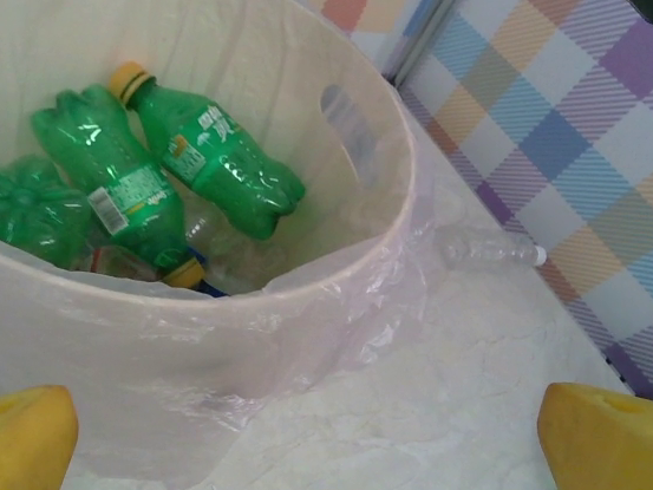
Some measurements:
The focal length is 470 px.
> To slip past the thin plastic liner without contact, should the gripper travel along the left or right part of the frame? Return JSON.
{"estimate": "right"}
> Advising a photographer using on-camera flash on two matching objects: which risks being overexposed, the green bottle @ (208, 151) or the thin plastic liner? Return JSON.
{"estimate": "the thin plastic liner"}
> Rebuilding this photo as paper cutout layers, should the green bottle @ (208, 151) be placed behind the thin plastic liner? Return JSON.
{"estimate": "yes"}
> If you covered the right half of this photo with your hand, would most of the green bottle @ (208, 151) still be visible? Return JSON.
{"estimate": "yes"}
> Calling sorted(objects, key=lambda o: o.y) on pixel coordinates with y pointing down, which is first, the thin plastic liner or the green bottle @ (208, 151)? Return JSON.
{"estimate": "the green bottle"}
